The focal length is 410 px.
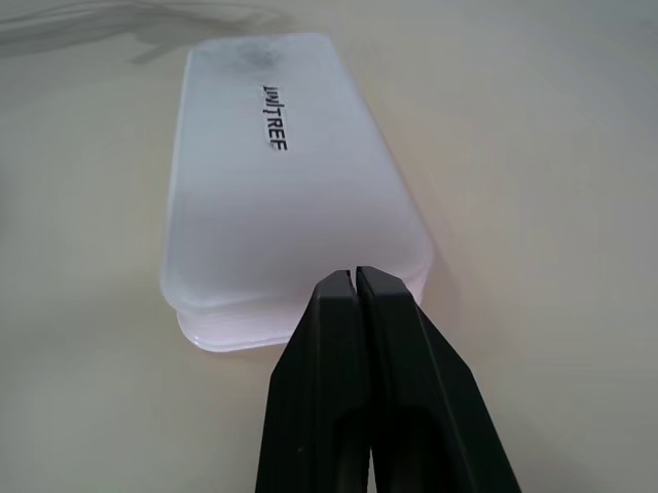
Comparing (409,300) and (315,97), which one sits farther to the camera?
(315,97)

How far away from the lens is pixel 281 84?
17.6cm

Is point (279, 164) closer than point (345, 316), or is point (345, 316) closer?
point (345, 316)

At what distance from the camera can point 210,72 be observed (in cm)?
18.0

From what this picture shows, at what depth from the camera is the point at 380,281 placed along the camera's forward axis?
3.16 inches

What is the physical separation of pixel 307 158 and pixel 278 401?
0.10 m

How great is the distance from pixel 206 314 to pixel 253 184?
4.8 cm

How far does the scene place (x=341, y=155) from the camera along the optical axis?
0.475 ft

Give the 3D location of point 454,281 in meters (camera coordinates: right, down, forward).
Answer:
(0.045, 0.012, 0.140)

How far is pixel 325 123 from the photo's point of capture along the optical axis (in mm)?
157

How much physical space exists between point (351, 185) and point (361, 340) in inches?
2.99

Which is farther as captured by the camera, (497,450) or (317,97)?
(317,97)

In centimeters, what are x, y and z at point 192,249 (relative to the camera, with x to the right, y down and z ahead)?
(-3.7, 0.1, 11.5)

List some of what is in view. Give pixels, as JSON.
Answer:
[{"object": "box", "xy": [283, 185]}]

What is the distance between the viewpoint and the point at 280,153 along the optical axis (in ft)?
0.47

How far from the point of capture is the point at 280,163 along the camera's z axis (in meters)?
0.14

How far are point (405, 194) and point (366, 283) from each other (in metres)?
0.06

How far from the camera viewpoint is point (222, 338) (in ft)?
0.39
